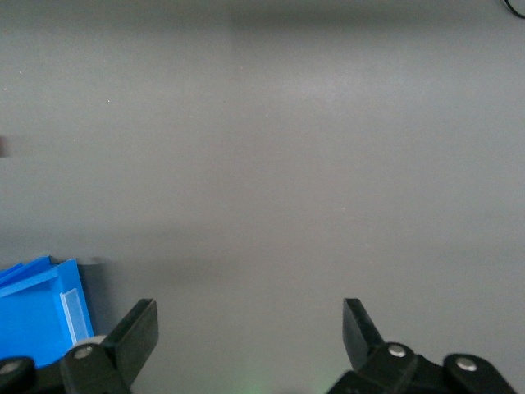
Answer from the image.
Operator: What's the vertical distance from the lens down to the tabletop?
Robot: 22.5 inches
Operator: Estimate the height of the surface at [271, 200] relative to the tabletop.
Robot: 0.0 inches
